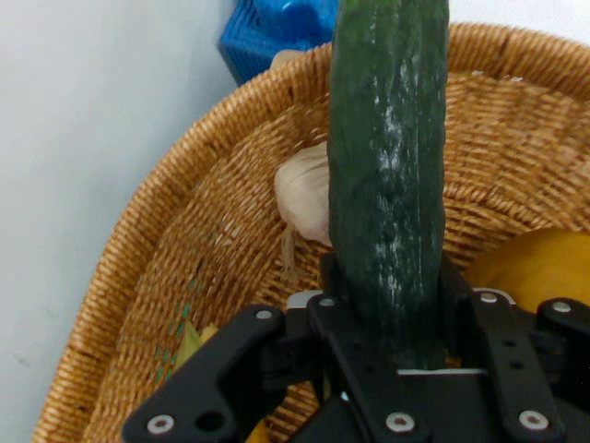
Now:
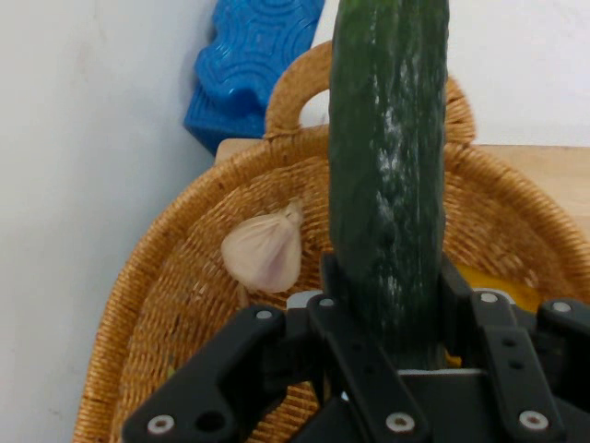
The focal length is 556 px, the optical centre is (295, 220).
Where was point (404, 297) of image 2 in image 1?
moved
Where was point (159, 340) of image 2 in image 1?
[175, 286]
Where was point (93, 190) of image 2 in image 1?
[104, 98]
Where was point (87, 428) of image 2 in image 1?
[67, 391]
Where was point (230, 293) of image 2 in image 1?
[271, 241]
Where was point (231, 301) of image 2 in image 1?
[271, 252]
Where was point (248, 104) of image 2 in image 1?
[301, 27]
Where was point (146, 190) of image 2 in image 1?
[164, 113]
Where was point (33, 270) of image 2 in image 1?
[18, 182]
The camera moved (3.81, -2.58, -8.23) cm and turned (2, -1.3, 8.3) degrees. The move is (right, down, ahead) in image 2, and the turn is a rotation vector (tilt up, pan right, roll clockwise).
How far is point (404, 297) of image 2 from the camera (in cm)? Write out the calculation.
Same point in image 1: it moved, so can't triangulate
Depth by eye ~ 16.2 cm
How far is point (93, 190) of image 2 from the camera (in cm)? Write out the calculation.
Same point in image 1: (104, 98)
Lens distortion: small
With the camera's turn undone = (104, 98) rotated by (-2, 1.3, -8.3) degrees = (105, 146)
Disparity in y = 146 - 190 = -44 px
Pixels from centre = 146 - 220 = -74 px
Depth = (focal length * move down - pixels from centre * move ahead) / disparity = (556 * (-2.58) - (-74) * (-8.23)) / (-44) = (-1434.48 - 609.02) / (-44) = -2043.5 / (-44) = 46.4 cm
